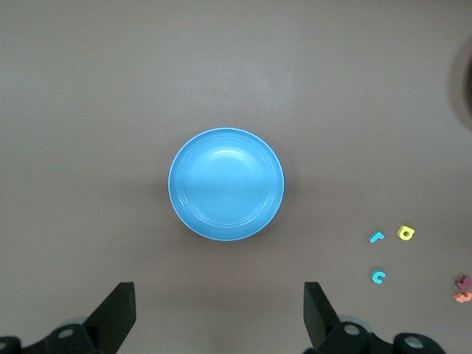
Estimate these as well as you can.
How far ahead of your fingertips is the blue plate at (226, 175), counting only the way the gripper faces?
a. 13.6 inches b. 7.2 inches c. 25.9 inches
a
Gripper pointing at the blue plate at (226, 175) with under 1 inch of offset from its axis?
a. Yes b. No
b
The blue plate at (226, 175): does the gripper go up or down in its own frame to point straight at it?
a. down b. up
b
